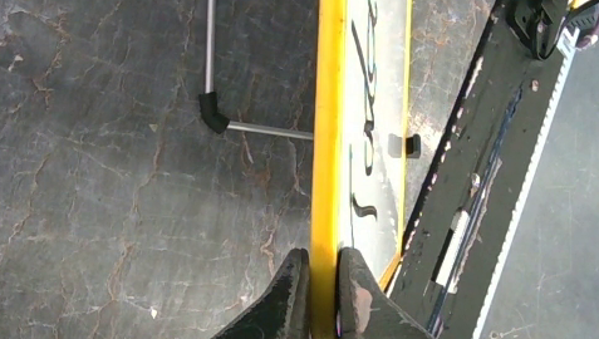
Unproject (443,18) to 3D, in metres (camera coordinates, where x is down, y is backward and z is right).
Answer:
(-0.128, -0.459, 0.123)

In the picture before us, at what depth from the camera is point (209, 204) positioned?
13.17 inches

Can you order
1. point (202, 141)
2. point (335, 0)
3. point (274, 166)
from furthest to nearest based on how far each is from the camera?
point (274, 166), point (202, 141), point (335, 0)

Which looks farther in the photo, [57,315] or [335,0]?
[57,315]

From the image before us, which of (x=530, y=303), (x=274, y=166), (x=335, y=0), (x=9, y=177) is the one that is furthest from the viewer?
(x=530, y=303)

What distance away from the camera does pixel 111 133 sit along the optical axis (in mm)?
302

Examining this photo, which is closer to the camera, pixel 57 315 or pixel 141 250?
pixel 57 315

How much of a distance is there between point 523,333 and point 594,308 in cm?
14.6

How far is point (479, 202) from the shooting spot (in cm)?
48.1

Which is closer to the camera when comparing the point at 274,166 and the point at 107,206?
the point at 107,206

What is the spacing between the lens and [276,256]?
36.1 cm

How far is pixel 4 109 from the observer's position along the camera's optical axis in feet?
0.899

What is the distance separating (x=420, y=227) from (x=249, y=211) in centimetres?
16.0

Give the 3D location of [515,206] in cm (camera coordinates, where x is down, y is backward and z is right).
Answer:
(3.6, -51.3, 20.9)

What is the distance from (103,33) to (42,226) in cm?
10.7

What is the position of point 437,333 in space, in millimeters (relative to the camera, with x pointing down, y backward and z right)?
(138, -444, 116)

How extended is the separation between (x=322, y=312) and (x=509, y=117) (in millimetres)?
461

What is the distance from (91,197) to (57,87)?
0.059 m

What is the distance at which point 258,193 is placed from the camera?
1.161 ft

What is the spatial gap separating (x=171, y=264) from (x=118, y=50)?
0.123m

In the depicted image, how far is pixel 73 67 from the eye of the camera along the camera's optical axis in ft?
0.959

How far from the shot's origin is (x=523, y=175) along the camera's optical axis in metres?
0.521

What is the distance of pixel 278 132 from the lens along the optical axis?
361 mm
